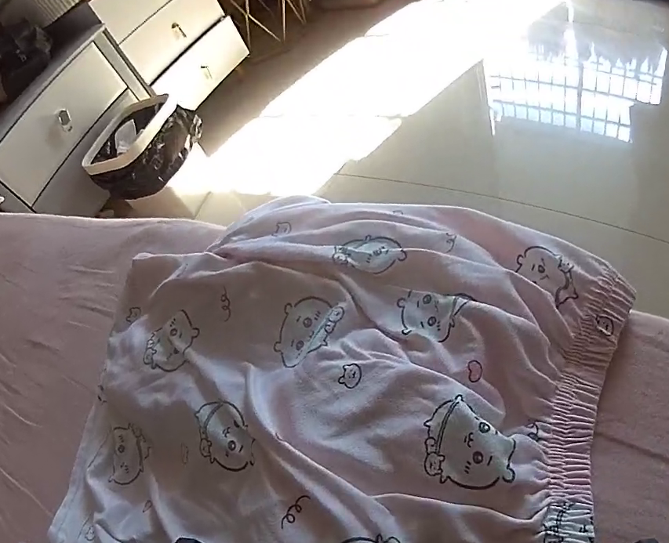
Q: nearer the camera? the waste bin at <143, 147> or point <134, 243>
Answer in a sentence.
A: Between the waste bin at <143, 147> and point <134, 243>, the one more in the foreground is point <134, 243>.
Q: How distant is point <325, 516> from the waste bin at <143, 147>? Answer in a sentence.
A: The vector from the waste bin at <143, 147> to point <325, 516> has a length of 991 mm.
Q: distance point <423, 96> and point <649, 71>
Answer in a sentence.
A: The straight-line distance between point <423, 96> and point <649, 71> is 634 mm.
